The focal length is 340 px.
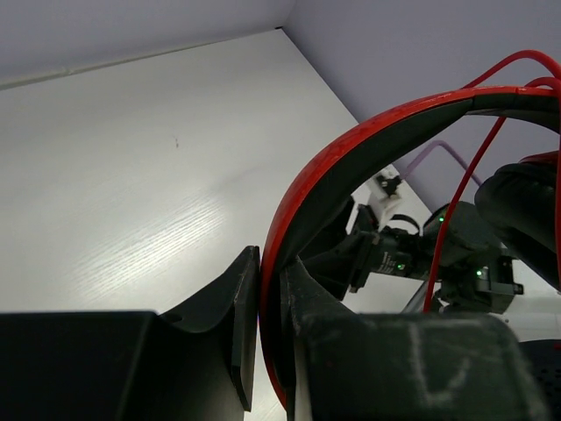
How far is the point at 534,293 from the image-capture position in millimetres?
397

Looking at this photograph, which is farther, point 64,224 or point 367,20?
point 367,20

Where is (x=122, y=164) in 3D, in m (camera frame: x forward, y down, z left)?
(0.554, -0.083, 0.261)

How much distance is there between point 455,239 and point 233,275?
32.1cm

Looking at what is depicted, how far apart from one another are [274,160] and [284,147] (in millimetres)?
47

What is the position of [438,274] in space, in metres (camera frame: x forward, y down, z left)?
(0.425, 0.073, -0.194)

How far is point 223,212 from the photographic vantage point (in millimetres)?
600

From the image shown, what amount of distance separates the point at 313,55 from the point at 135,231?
648mm

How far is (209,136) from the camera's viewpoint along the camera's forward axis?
2.143ft

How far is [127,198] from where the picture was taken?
53.5cm

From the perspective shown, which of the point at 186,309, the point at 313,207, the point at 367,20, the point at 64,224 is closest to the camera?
the point at 186,309

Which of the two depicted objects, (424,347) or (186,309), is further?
(186,309)

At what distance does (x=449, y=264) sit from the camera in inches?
15.92

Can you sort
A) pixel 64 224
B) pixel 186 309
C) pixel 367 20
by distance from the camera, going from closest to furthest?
pixel 186 309, pixel 64 224, pixel 367 20

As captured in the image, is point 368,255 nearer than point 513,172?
No

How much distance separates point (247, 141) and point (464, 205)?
0.434m

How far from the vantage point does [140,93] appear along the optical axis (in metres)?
0.625

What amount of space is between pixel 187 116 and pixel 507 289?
1.905ft

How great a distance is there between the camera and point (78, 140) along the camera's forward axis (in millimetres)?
538

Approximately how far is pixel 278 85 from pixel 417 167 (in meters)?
0.388

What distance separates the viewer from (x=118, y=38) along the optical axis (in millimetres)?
599

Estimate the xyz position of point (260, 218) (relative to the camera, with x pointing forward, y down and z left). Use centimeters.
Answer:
(62.8, 0.6, 4.1)

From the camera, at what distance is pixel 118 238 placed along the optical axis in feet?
1.659
